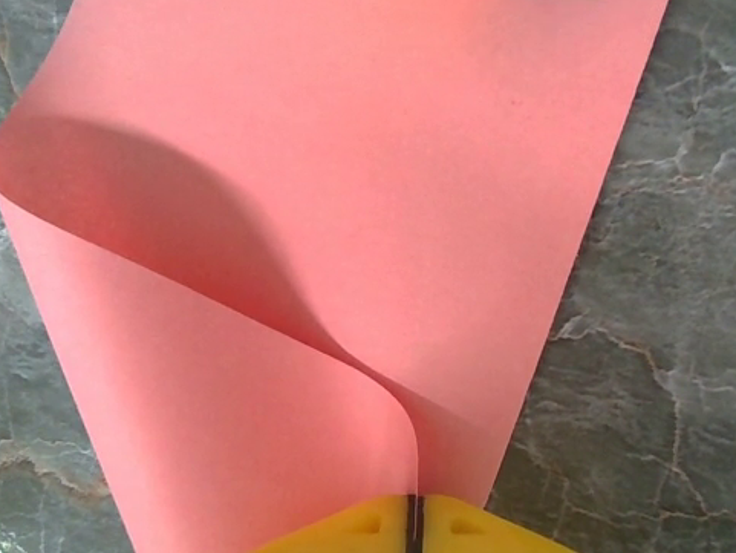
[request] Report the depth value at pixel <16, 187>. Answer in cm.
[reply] 11.5
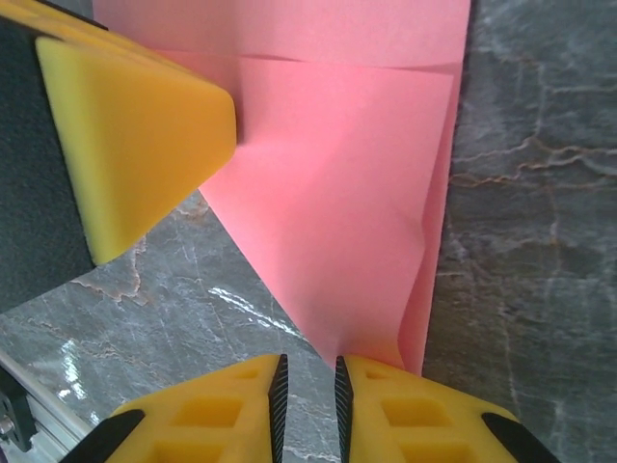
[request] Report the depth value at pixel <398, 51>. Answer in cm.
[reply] 6.4
